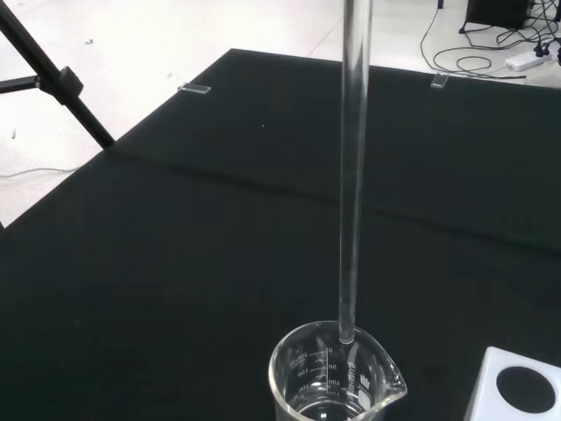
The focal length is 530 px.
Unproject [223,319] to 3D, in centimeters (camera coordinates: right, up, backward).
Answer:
(-5.0, -9.0, -44.6)

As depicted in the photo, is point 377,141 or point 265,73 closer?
point 377,141

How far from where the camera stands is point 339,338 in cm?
32.1

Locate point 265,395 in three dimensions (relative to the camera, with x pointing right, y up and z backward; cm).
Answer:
(-1.3, -13.3, -38.9)

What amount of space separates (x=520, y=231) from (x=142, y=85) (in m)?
2.288

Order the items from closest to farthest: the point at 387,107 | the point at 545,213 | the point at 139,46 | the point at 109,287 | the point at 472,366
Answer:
the point at 472,366, the point at 109,287, the point at 545,213, the point at 387,107, the point at 139,46

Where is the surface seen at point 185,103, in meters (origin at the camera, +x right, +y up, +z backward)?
(-0.137, 0.152, -0.751)

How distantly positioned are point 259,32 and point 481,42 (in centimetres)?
116.7

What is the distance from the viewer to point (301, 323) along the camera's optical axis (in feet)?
1.438

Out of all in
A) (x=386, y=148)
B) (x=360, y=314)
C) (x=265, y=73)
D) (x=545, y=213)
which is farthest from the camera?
(x=265, y=73)

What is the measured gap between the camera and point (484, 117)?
67.7 cm

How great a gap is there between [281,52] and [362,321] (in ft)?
8.199

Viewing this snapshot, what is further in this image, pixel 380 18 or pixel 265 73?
pixel 380 18

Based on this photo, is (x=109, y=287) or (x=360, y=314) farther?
(x=109, y=287)

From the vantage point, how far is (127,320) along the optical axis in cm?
45.1

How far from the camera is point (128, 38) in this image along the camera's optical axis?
2.987m

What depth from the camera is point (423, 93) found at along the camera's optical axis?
73.4 centimetres

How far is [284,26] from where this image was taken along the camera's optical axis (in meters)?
3.023

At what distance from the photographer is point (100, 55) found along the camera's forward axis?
9.240 ft

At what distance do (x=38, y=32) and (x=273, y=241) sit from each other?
3.138 meters

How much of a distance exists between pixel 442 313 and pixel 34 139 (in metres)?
2.070

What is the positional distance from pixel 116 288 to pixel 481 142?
437mm

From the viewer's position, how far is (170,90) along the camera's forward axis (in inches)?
97.47
